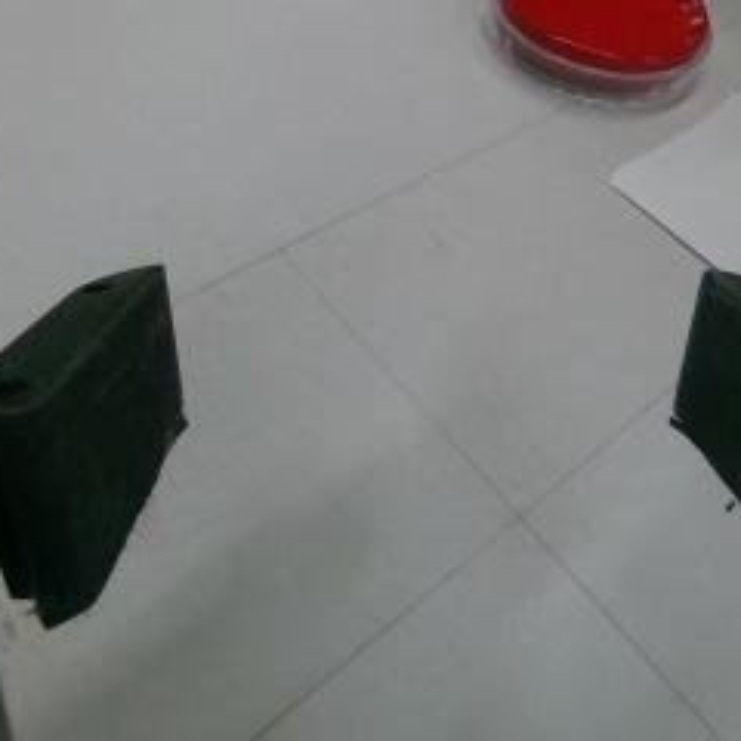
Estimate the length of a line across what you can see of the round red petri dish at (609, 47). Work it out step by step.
Physical size ≈ 6.9 cm
Edges: (501, 49), (705, 49)
Size in the image = 705 - 501 = 204 px
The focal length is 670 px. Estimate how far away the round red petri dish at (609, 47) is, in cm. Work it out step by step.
Depth = focal length · physical size / size in the image = 670 · 6.9 / 204 = 22.7 cm
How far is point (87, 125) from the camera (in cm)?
19.3
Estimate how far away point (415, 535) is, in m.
0.14
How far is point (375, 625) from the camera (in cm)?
12.9
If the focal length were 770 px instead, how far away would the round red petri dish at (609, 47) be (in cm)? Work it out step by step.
Depth = focal length · physical size / size in the image = 770 · 6.9 / 204 = 26.0 cm
